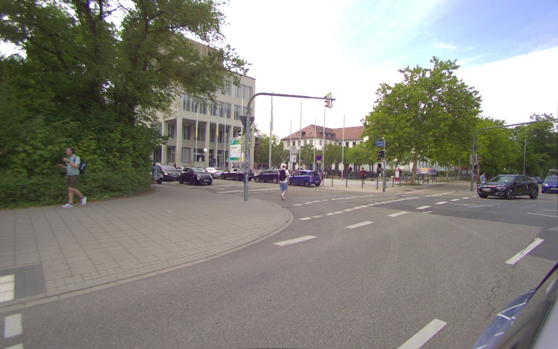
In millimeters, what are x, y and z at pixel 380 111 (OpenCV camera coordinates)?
(9687, -5259, 26438)

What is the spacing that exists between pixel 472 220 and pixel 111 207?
11455 mm

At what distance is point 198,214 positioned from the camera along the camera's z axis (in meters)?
8.95

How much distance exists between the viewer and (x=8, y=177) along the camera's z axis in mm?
8492

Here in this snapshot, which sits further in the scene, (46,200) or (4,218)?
(46,200)

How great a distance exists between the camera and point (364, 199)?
49.2ft

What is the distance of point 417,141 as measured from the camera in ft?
86.8

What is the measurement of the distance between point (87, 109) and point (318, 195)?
14281 millimetres

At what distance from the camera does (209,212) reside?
9644mm

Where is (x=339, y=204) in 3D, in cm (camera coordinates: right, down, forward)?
(279, 141, 1260)

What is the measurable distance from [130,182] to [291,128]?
134 ft

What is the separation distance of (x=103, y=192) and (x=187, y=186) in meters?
11.2

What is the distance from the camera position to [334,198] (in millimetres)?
15341

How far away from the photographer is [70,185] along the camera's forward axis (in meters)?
9.07

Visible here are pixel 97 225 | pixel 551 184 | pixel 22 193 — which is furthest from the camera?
pixel 551 184

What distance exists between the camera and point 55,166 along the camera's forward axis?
988 cm

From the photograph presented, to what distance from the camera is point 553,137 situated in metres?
70.2

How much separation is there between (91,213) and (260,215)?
4.88 meters

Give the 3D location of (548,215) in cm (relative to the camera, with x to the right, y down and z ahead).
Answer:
(956, 148, 1007)

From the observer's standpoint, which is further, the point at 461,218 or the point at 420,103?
the point at 420,103

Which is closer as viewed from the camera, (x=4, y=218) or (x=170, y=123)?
(x=4, y=218)

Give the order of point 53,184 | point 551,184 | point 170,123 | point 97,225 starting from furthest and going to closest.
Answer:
1. point 170,123
2. point 551,184
3. point 53,184
4. point 97,225

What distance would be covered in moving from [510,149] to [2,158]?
6082 cm
